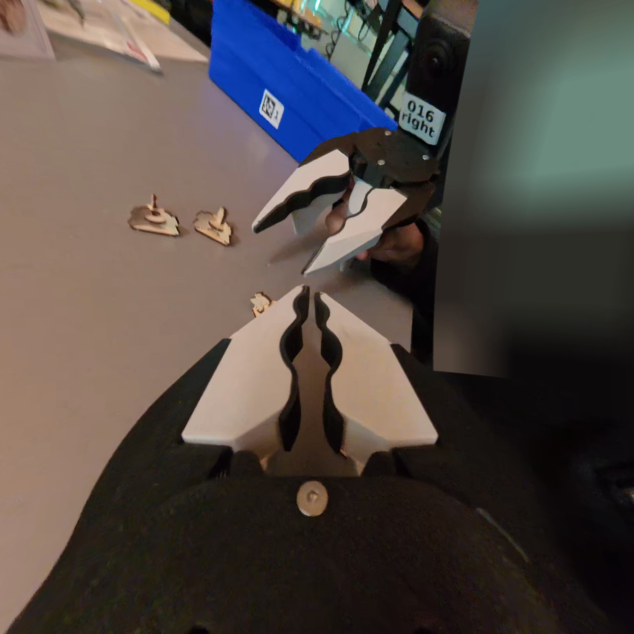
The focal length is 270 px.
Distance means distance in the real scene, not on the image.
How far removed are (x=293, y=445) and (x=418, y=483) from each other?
115 millimetres

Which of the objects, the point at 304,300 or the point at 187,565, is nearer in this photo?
the point at 187,565

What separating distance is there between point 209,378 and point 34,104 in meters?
0.297

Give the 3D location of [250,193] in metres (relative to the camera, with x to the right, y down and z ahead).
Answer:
(-0.075, -0.138, 0.297)

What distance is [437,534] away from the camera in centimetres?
4.6

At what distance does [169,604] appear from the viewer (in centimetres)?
3.8

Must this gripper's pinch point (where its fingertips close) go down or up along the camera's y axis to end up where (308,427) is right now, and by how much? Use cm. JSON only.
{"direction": "down", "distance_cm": 8.5}

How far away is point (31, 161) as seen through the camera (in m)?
0.180

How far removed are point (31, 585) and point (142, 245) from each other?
0.174 metres

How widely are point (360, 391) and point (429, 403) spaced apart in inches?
0.74

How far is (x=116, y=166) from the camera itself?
21.7cm

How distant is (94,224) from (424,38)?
9.53 inches

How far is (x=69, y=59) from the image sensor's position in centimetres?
26.8

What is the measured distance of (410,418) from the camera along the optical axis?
69mm

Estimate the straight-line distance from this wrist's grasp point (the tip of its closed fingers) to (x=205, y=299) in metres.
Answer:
0.086

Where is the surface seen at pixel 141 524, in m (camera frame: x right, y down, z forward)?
(-0.031, 0.036, 0.047)

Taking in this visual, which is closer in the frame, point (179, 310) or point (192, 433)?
point (192, 433)

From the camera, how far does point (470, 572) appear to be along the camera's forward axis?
0.042m

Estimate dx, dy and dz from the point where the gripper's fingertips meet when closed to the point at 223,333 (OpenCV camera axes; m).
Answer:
(-0.063, 0.025, 0.027)

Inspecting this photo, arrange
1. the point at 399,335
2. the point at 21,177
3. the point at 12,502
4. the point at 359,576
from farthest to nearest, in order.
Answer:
the point at 399,335, the point at 21,177, the point at 12,502, the point at 359,576

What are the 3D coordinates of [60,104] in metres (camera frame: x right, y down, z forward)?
(-0.217, -0.180, 0.225)

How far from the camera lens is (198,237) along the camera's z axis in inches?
8.62

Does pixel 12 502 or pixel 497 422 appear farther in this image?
pixel 497 422

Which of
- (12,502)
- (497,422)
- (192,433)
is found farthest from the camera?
(497,422)

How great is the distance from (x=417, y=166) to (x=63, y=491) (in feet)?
0.935

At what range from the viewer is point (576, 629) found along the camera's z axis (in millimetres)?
39

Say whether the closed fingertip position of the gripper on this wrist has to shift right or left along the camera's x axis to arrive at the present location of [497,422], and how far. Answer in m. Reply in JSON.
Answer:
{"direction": "right", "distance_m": 0.145}
